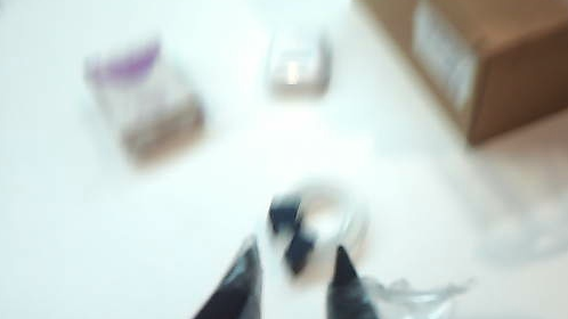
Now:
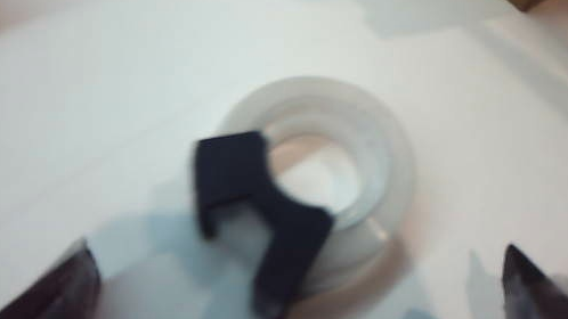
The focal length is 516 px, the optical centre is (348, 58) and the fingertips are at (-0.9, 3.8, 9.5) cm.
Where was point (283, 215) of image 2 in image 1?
[298, 229]
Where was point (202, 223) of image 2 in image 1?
[274, 229]
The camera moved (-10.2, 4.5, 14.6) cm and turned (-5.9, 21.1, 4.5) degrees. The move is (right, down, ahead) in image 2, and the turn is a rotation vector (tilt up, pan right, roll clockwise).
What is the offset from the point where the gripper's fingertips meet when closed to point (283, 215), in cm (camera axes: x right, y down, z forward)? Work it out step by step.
Match in image 1: (298, 229)
Lens distortion: small
Without the rotation = (298, 229) rotated by (5.9, -21.1, -4.5) degrees = (108, 197)
Parallax in x = 108 - 283 = -175 px
Pixels from centre = 108 - 348 = -240 px
Depth = (focal length * move right - pixels from centre * move ahead) / parallax = (516 * (-10.2) - (-240) * 14.6) / (-175) = (-5263.2 - (-3504)) / (-175) = -1759.2 / (-175) = 10.1 cm
Right of the camera = (x - centre x) * depth / focal length = (283 - 348) * 10.1 / 516 = -1.3 cm
Down from the camera = (y - centre y) * depth / focal length = (215 - 58) * 10.1 / 516 = 3.1 cm
Offset = (right, down, depth) - fingertips = (-1.3, 3.1, 10.1) - (-0.9, 3.8, 9.5) = (-0.4, -0.7, 0.6) cm
Between the fingers? maybe
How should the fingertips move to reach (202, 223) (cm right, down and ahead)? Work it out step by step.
Match in image 1: (274, 229)
Lens distortion: small
Without the rotation = (274, 229) rotated by (5.9, -21.1, -4.5) degrees = (79, 203)
Parallax in x = 79 - 202 = -123 px
Pixels from centre = 79 - 348 = -269 px
Depth = (focal length * move right - pixels from centre * move ahead) / parallax = (516 * (-10.2) - (-269) * 14.6) / (-123) = (-5263.2 - (-3927.4)) / (-123) = -1335.8 / (-123) = 10.9 cm
Right of the camera = (x - centre x) * depth / focal length = (202 - 348) * 10.9 / 516 = -3.1 cm
Down from the camera = (y - centre y) * depth / focal length = (223 - 58) * 10.9 / 516 = 3.5 cm
Offset = (right, down, depth) - fingertips = (-3.1, 3.5, 10.9) - (-0.9, 3.8, 9.5) = (-2.2, -0.3, 1.4) cm
Between the fingers? maybe
